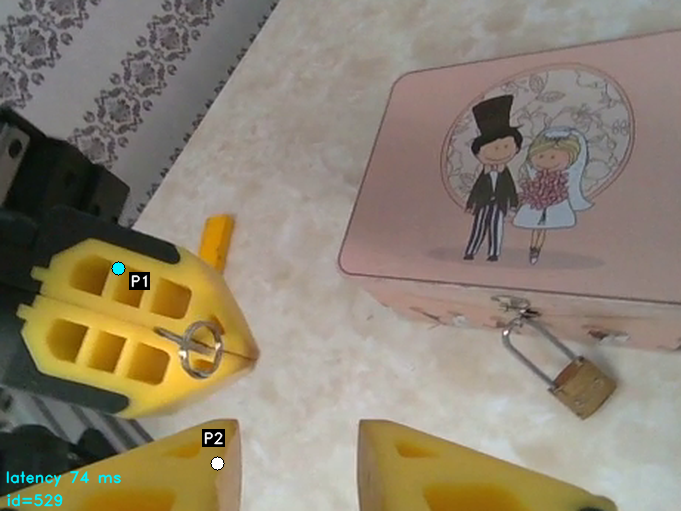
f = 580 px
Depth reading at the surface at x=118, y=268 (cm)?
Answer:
16.1 cm.
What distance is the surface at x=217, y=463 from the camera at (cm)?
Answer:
7.5 cm.
